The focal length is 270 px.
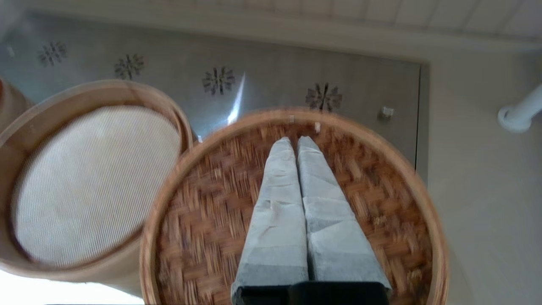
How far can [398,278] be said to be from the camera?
0.223 meters

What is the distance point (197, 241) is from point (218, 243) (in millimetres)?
21

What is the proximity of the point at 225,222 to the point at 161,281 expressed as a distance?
0.246 ft

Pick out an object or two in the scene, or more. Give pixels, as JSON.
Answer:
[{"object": "lid", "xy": [97, 169]}]

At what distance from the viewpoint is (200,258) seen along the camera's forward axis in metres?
0.245

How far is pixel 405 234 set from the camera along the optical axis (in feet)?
0.782

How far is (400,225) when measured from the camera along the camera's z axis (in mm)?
242

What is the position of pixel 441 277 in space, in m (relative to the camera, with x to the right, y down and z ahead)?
(0.135, 0.099, 0.217)

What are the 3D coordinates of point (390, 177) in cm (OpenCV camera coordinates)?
(11.4, 2.3, 26.6)

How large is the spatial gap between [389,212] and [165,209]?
0.697 ft

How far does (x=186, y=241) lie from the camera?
254mm

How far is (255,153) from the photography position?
11.41 inches

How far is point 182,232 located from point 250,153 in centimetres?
10.3

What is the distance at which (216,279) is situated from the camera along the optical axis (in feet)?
0.771

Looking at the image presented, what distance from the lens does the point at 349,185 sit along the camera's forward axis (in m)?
0.265
